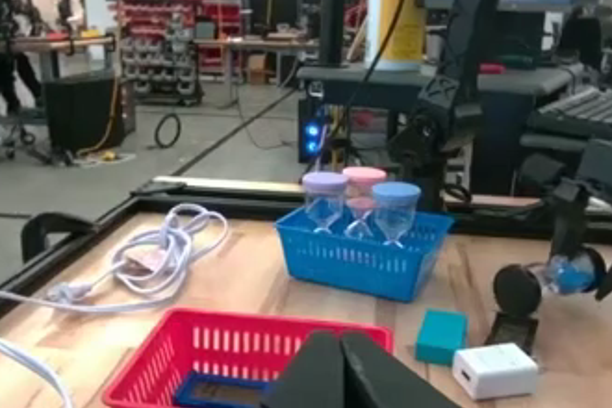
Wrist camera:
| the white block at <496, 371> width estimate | 3.7 centimetres. |
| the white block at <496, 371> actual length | 5.6 centimetres. |
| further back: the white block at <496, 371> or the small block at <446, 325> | The small block. |
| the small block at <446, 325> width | 3.5 centimetres. |
